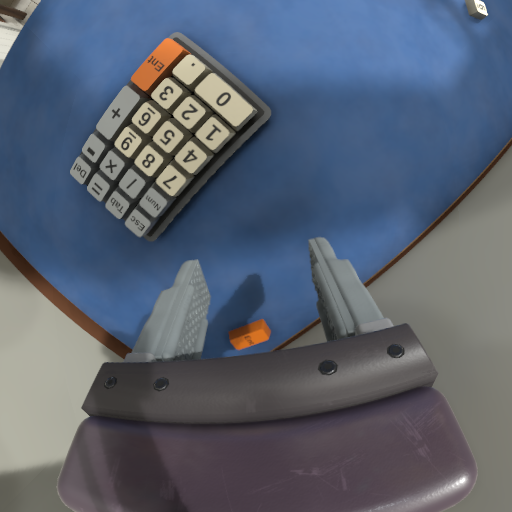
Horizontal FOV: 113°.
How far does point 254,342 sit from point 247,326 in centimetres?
1.6

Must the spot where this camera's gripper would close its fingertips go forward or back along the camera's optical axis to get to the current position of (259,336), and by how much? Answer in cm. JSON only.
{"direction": "forward", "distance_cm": 7.5}

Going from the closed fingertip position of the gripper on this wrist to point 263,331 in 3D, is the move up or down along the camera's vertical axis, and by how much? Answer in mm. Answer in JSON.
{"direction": "down", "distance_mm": 59}

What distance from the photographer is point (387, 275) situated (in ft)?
0.683

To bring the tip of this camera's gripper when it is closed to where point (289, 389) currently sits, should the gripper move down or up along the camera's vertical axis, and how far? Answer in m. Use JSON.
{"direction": "down", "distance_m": 0.022}

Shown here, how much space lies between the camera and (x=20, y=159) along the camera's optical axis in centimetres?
16.0

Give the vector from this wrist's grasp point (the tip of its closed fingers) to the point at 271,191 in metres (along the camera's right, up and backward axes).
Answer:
(0.011, 0.054, -0.029)

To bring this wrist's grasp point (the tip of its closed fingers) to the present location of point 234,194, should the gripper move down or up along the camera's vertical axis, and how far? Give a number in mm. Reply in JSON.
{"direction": "up", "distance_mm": 53}

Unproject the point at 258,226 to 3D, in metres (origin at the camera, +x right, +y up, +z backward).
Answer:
(0.002, 0.022, -0.194)

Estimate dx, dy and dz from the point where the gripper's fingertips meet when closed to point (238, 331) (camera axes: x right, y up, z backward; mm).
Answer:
(-17, -62, -81)

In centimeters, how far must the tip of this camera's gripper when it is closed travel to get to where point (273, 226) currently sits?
5.3

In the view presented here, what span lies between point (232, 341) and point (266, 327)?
0.034 meters

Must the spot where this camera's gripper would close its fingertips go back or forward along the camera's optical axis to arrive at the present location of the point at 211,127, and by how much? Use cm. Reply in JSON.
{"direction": "back", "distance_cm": 1.9}

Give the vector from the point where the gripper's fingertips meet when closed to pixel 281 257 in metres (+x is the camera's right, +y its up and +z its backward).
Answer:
(0.020, 0.007, -0.053)

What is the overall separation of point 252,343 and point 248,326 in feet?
0.055

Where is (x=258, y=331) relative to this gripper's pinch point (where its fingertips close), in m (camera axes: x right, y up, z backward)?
(0.002, -0.059, -0.072)

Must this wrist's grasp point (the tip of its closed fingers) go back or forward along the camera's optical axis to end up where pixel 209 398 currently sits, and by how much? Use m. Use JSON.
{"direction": "back", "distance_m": 0.099}

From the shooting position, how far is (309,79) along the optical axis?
0.480ft

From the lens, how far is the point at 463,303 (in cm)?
13.1

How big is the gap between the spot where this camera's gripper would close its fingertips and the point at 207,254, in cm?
6.5
